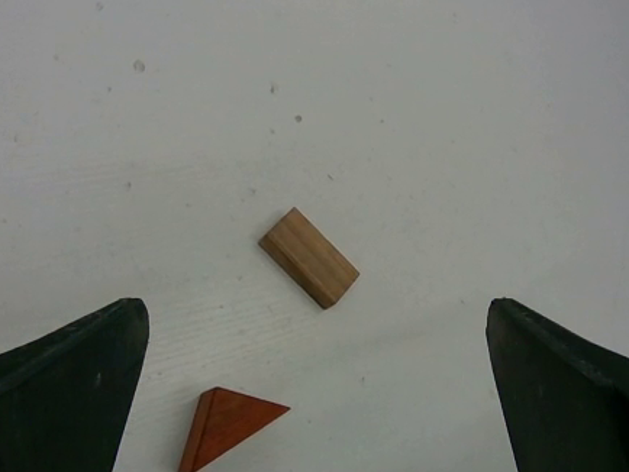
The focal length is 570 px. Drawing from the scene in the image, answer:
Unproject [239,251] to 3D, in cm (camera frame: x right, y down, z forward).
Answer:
(-4.5, 0.9, 34.8)

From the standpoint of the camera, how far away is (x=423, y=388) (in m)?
0.365

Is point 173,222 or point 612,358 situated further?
point 173,222

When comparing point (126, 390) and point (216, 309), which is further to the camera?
point (216, 309)

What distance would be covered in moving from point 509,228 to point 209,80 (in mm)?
259

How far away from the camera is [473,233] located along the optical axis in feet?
1.425

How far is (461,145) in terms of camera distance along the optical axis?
46.6cm

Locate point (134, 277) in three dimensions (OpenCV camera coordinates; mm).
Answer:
(-99, 23, 316)

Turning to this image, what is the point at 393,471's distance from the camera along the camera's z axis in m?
0.336

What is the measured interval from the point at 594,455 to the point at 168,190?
0.968 feet

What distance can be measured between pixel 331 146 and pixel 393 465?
21.8cm

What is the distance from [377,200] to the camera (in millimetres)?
407

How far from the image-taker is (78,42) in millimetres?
354

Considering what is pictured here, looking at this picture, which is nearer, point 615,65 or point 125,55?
point 125,55

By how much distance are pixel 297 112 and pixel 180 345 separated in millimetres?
186

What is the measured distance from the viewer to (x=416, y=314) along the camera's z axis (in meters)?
0.385

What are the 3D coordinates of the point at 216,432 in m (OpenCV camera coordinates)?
(-0.048, 0.096, 0.276)

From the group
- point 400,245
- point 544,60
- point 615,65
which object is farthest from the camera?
point 615,65

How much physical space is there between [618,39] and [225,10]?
492 mm

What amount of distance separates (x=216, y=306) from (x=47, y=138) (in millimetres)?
134

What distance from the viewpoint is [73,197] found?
31.8cm

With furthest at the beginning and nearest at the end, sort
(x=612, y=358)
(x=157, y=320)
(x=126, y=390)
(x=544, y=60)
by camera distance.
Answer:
1. (x=544, y=60)
2. (x=157, y=320)
3. (x=126, y=390)
4. (x=612, y=358)

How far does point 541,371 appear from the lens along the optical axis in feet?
0.359
